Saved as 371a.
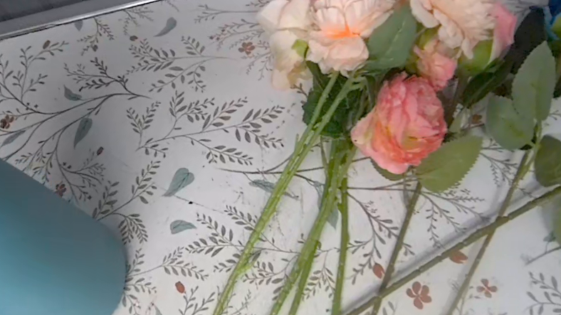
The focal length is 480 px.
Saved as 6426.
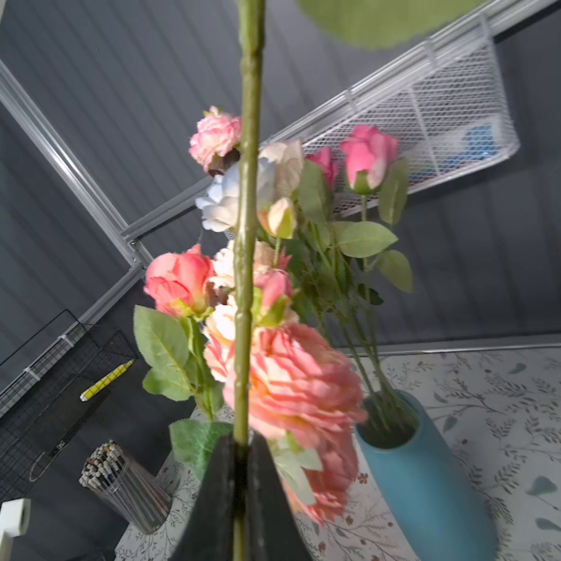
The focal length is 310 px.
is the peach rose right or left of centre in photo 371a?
Right.
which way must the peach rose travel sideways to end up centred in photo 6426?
Right.
